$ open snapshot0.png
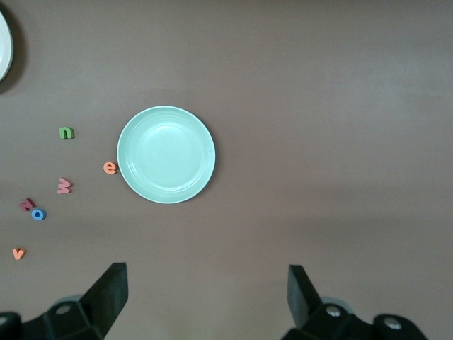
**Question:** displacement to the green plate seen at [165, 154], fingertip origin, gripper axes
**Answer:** Left by 5 inches; up by 2 inches; forward by 17 inches

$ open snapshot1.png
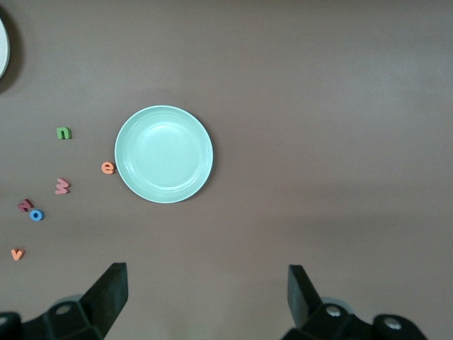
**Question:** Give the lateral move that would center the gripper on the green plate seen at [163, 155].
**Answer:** Left by 5 inches

